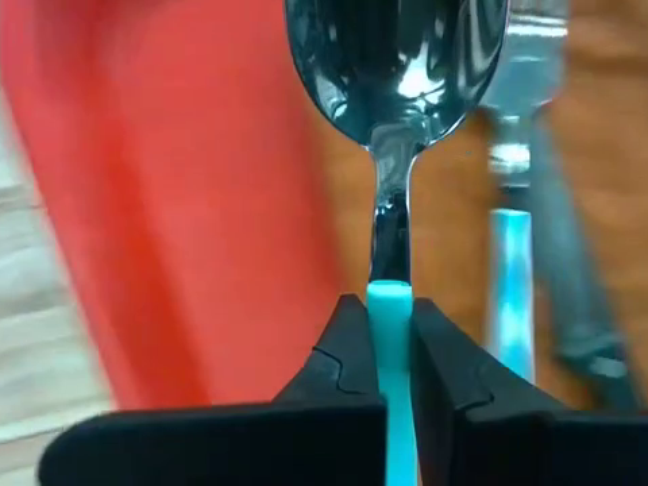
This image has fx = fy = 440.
how far away is the point at 245,65 from the camera in this shot
Give it in inches.
Around 5.5 in.
Quick one: the point at 41,431 or the spoon at pixel 396,81, which is farther out from the camera?
The point at 41,431.
How far back from the lens is the point at 235,361 (inches)?
Around 6.2 in.
i need the depth for the point at 640,118
Give it in inches.
Around 4.8 in.
Range to the point at 490,64 (inches)?
Around 3.5 in.
What's the distance to the point at 624,317 from the camera position (inches)?
Around 5.3 in.
How far is the point at 490,64 to the spoon at pixel 396,81 (inches)?
Around 0.8 in.
